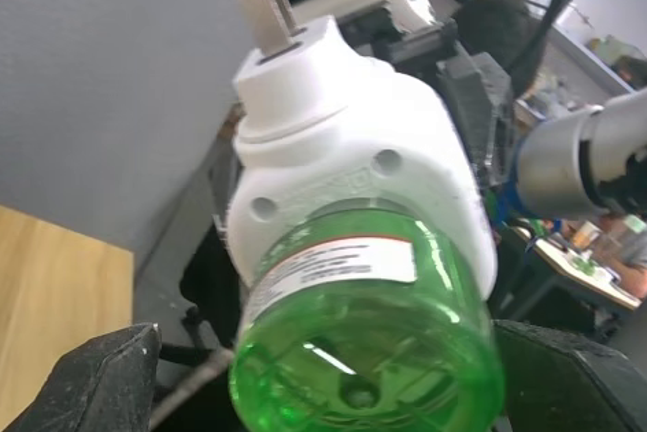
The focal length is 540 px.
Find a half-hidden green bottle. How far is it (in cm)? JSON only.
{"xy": [366, 372], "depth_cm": 9.4}
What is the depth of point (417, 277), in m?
0.094
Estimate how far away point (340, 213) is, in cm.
10.5
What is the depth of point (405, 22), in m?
0.161
